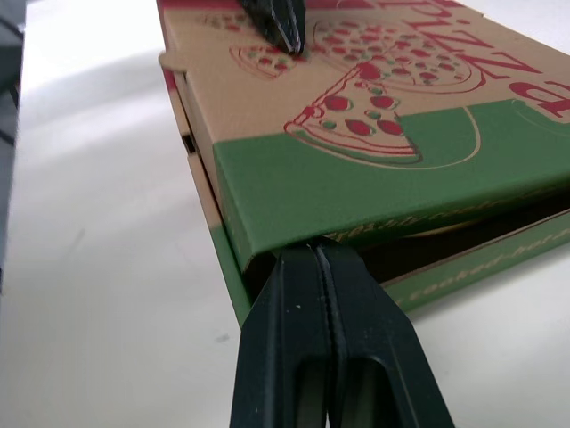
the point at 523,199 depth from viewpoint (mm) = 125
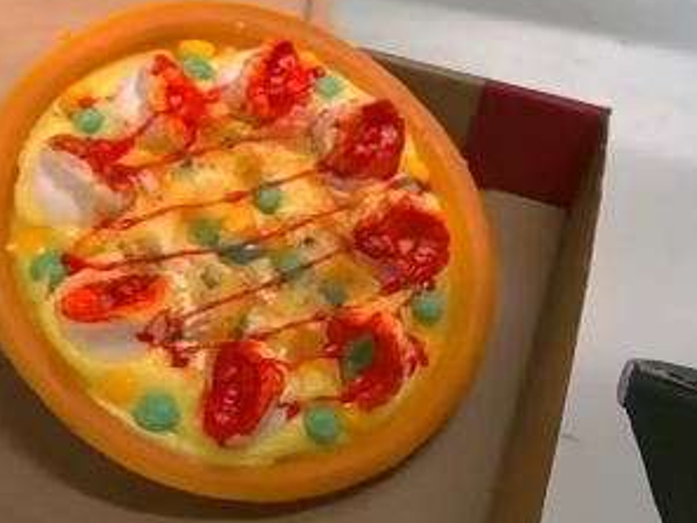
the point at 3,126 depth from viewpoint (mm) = 271
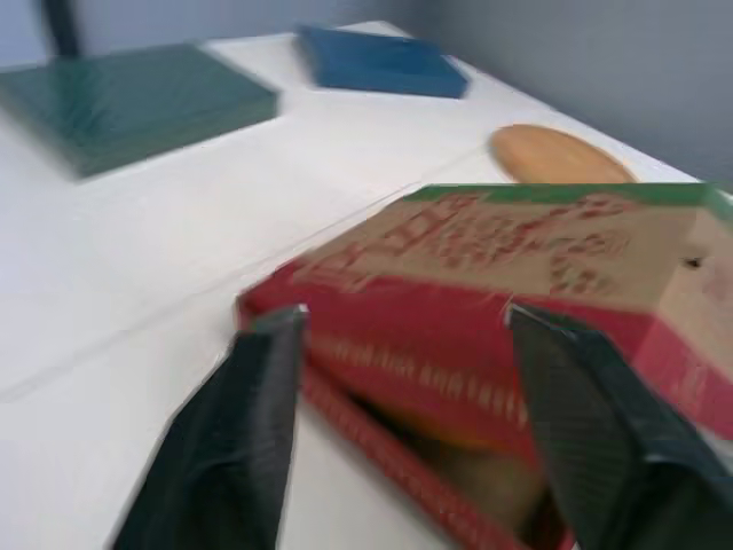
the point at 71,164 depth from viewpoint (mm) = 387
